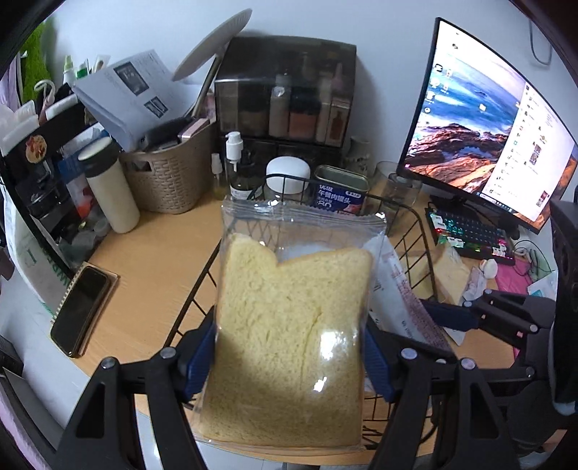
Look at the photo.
The blue tin near <339, 192> is at a depth of 34.5 cm.
Of the dark cabinet near <285, 93> and the notebook near <108, 293>, the more remote from the camera is the dark cabinet.
Between point <241, 212> and point <109, 184>, the one more in the foreground is point <241, 212>.
The distance from the camera to point <336, 70> comes out to 29.9 cm.
The white-lidded jar near <289, 174> has a depth from the camera of 31.2 cm.
The distance from the camera to point <212, 116> is 38.7 cm.
The distance from the camera to point <418, 116> comes out to 27.2 cm.
